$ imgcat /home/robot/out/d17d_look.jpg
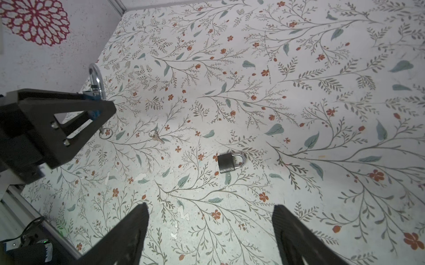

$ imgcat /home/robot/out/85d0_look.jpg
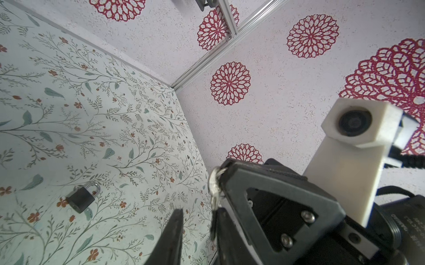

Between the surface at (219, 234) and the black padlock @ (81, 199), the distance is 29.1 centimeters.
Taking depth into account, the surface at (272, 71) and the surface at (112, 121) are 64.6 centimeters apart.
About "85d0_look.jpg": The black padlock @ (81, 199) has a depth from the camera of 26.2 centimeters.
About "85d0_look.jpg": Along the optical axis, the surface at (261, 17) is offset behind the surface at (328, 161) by 53.7 centimeters.
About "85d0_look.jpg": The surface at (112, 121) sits 40.4 centimeters from the camera.
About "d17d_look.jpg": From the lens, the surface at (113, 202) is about 34.1 centimeters away.
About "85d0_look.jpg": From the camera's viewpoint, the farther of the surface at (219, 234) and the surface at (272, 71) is the surface at (272, 71).
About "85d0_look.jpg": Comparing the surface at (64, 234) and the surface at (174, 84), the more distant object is the surface at (174, 84).
